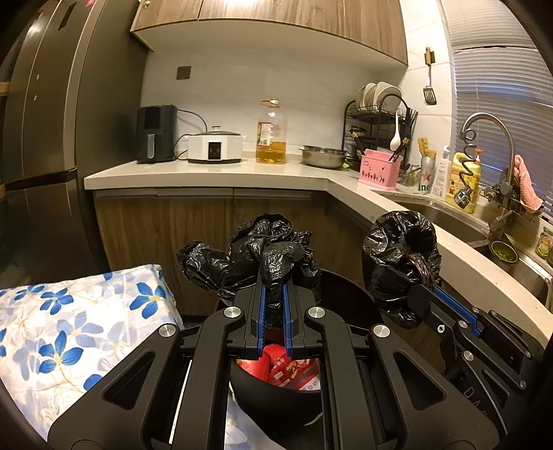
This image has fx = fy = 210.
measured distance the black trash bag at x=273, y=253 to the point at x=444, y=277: 31.5 centimeters
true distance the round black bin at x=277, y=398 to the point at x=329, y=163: 106.7 centimeters
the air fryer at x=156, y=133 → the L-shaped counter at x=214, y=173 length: 49.1 centimeters
